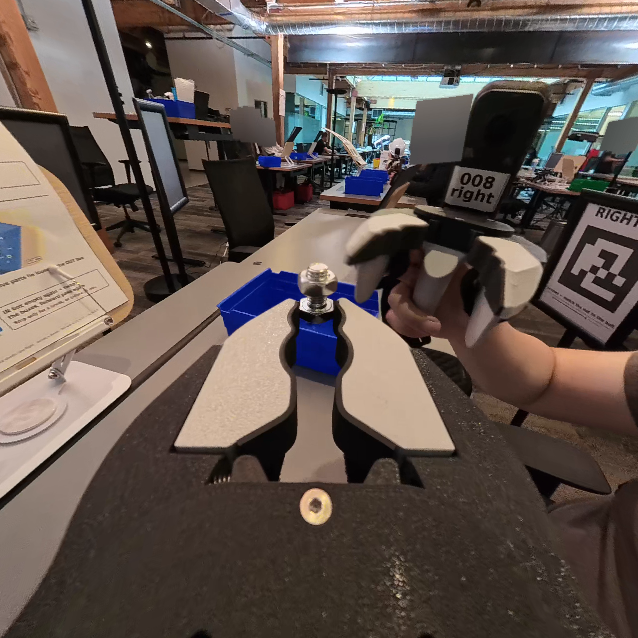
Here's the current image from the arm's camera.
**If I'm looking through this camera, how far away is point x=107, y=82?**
approximately 1.42 m

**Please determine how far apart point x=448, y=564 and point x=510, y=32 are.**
approximately 6.74 m

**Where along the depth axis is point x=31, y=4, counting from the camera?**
approximately 3.13 m

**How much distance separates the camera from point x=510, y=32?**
approximately 4.14 m

